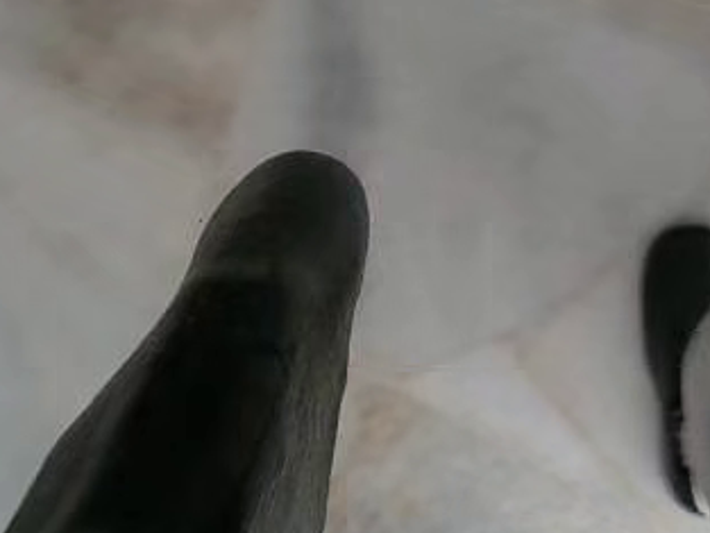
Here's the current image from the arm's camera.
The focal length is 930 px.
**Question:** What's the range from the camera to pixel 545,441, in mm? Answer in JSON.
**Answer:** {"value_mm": 658}

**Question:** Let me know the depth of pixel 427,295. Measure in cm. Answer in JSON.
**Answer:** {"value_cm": 66.2}

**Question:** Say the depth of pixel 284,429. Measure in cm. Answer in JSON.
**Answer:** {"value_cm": 6.8}

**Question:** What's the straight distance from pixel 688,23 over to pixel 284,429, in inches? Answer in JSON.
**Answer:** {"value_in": 23.4}

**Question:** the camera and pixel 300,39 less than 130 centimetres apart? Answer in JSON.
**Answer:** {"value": true}

